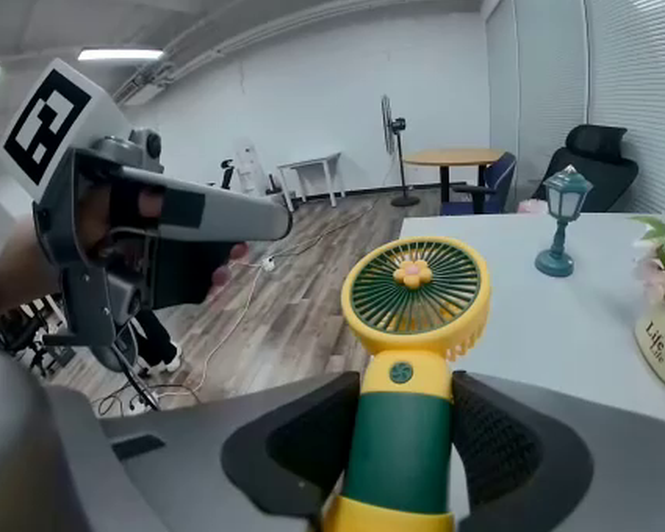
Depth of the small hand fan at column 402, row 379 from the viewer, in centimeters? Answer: 9.3 cm from the camera.
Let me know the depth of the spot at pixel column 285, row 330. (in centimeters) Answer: Depth: 150.6 cm.
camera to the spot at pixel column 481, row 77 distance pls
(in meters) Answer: About 2.175 m from the camera.
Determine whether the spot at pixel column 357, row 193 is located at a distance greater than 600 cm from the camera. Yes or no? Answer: no
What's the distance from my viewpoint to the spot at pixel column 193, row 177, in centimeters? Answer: The camera is 453.5 cm from the spot at pixel column 193, row 177.
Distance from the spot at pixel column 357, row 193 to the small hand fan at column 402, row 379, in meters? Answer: Estimated: 3.848 m.
